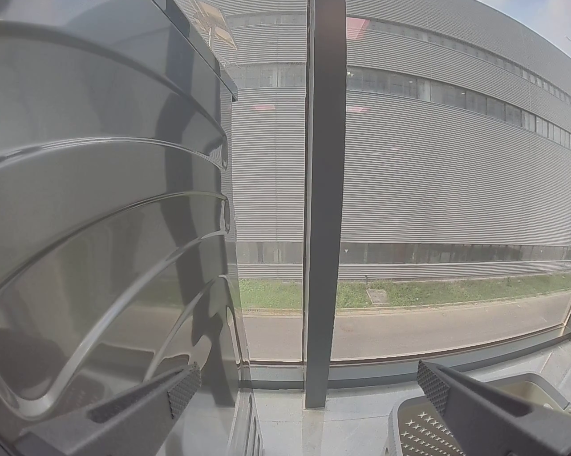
camera depth of pixel 335,134 = 44.8 centimetres
camera depth of pixel 447,334 = 71.2 centimetres
camera depth of pixel 364,122 = 57.6 centimetres
camera depth of pixel 443,309 = 68.7 centimetres
camera depth of pixel 315,291 = 51.2 centimetres
camera depth of pixel 296,69 = 54.1 centimetres
